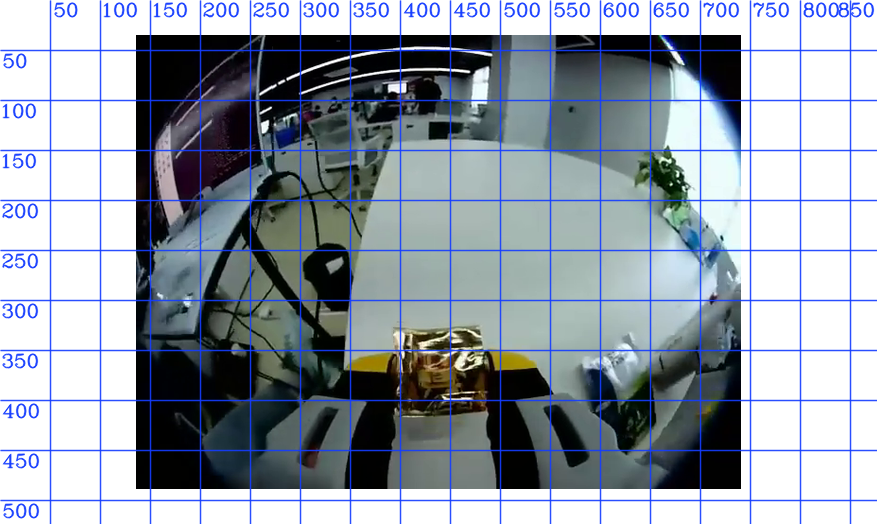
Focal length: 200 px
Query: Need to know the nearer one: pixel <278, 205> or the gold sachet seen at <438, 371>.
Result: the gold sachet seen at <438, 371>
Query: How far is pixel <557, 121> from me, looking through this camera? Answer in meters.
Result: 2.49m
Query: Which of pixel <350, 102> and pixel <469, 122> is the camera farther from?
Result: pixel <350, 102>
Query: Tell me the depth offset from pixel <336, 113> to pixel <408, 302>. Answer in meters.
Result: -0.87m
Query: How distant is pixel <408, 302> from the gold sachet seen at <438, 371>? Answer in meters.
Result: 0.12m
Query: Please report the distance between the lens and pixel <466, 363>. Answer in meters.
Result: 0.11m
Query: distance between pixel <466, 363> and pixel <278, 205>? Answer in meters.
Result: 3.05m
